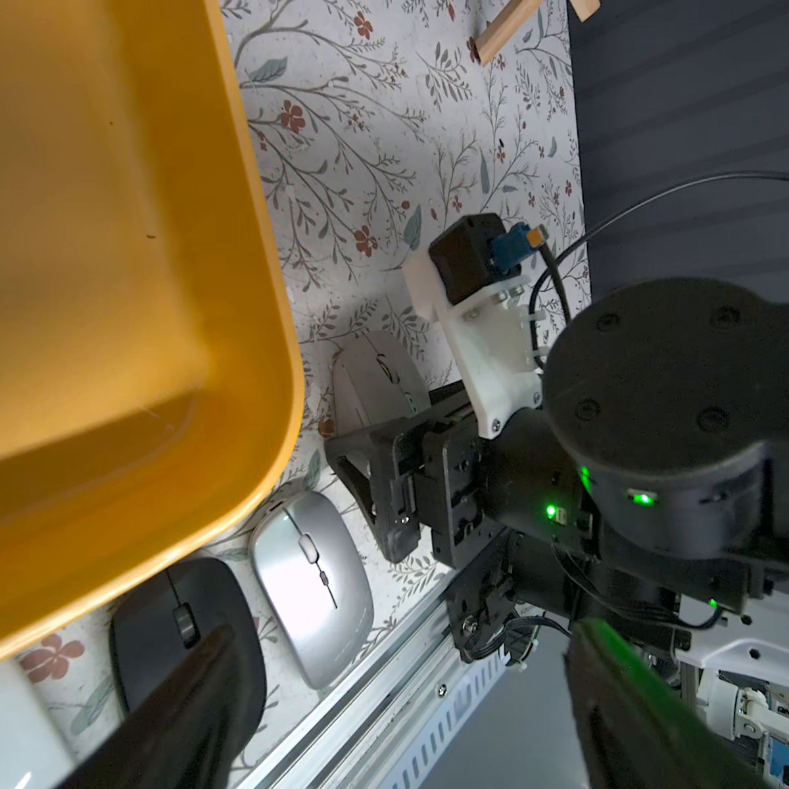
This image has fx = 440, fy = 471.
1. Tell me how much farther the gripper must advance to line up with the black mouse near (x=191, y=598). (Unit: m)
about 0.071 meters
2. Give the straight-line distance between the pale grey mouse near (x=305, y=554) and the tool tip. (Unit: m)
about 0.148 meters
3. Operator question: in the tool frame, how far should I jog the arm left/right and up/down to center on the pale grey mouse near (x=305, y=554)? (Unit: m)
0.050 meters to the left and 0.087 meters down
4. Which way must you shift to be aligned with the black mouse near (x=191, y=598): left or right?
left
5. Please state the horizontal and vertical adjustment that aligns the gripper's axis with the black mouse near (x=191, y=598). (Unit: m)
0.091 meters to the left and 0.072 meters down
